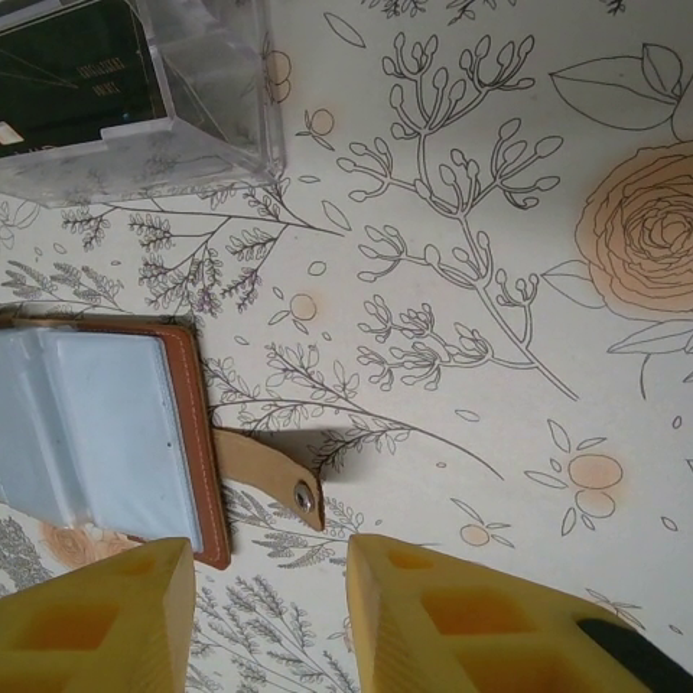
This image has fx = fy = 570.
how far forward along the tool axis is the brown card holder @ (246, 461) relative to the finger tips Roughly 4.0 inches ahead of the tips.
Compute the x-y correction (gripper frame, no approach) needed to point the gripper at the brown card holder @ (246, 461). You'd move 0.3 inches left and 2.2 inches down.
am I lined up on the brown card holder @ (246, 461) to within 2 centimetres No.
